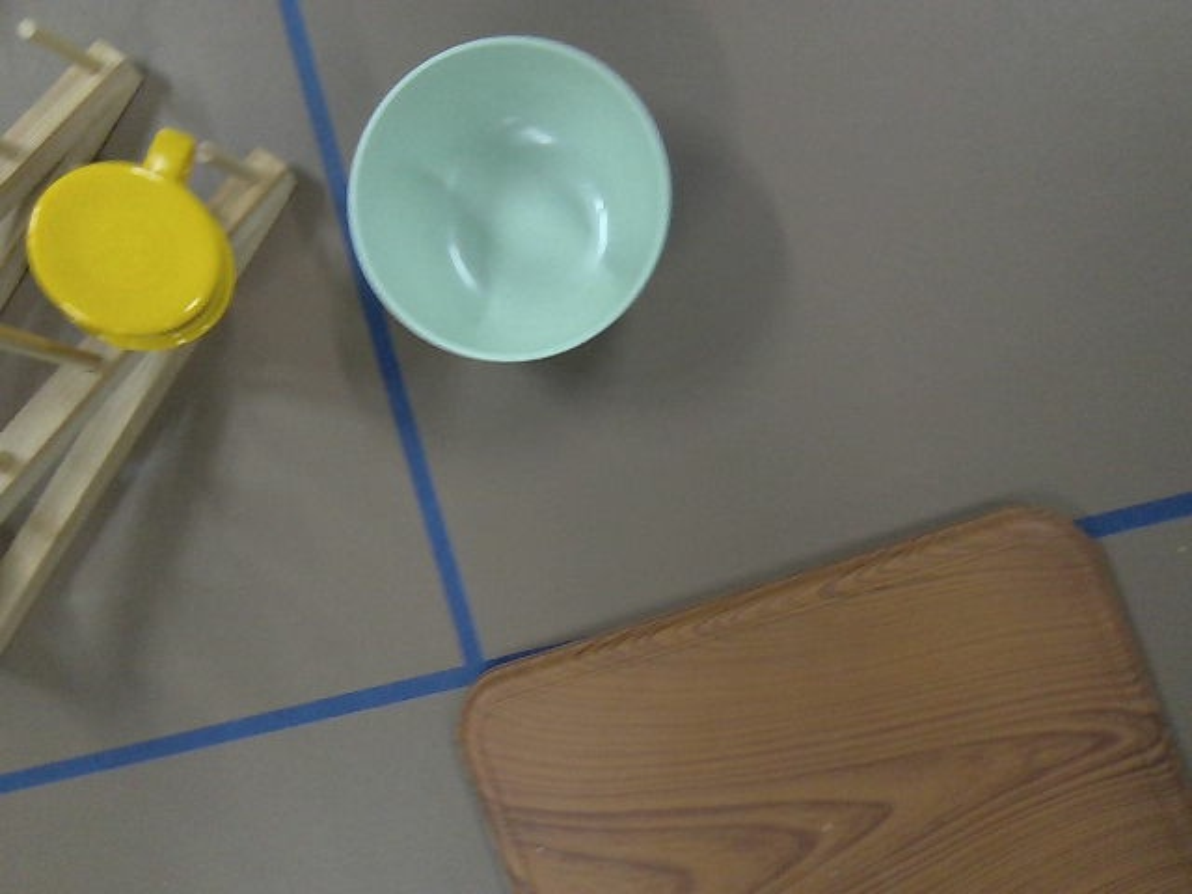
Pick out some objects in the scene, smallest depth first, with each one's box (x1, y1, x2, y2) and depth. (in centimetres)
yellow mug: [26, 129, 235, 350], 28.5 cm
brown wooden tray: [462, 510, 1192, 894], 37.4 cm
mint green bowl: [348, 37, 670, 361], 38.6 cm
wooden rack: [0, 20, 294, 652], 40.4 cm

